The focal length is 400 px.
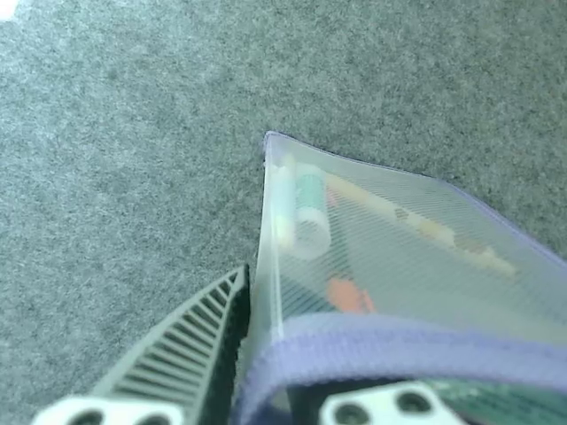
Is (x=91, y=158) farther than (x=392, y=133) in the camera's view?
No

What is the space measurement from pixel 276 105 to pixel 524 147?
0.642 ft

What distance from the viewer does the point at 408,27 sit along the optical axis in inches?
11.45

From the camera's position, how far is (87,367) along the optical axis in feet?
0.791

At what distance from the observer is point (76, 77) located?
245mm

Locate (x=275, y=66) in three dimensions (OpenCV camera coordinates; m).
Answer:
(-0.004, -0.098, 0.270)

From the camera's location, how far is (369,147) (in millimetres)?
282

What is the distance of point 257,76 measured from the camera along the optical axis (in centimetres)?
26.7

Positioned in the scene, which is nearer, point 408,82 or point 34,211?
point 34,211

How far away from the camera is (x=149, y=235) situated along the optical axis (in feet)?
0.821

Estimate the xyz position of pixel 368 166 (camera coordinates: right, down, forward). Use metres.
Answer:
(0.059, -0.032, 0.278)

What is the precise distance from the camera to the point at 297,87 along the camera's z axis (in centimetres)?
27.2

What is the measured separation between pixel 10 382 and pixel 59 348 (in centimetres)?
3.3

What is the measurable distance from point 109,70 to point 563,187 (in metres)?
0.341

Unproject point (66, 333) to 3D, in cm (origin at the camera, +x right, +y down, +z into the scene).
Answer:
(-12.9, 7.2, 23.9)

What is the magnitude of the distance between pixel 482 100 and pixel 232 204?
0.668 ft

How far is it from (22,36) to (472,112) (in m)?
0.305

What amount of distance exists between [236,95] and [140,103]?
0.060 m

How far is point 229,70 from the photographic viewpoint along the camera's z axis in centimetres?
26.4

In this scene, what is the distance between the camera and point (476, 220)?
0.270m

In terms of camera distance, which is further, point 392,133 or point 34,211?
point 392,133
